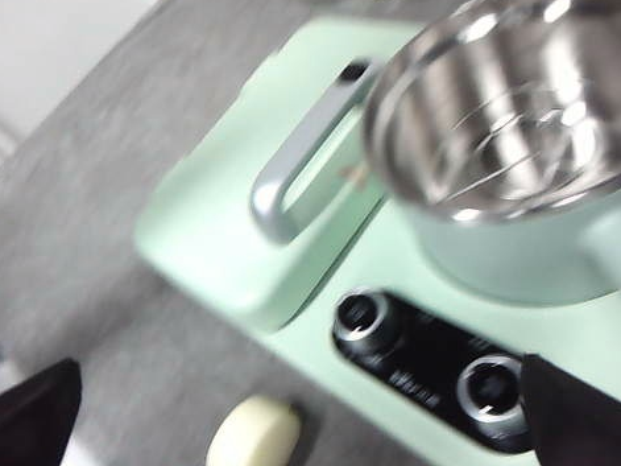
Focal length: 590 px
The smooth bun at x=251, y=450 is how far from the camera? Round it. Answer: That's 36 centimetres.
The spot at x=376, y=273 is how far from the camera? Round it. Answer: That's 37 centimetres.
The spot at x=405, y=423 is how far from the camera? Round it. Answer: That's 31 centimetres.
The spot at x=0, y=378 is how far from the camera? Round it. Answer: That's 57 centimetres.
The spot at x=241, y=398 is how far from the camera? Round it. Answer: That's 43 centimetres.
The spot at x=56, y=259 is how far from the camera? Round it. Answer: That's 64 centimetres.
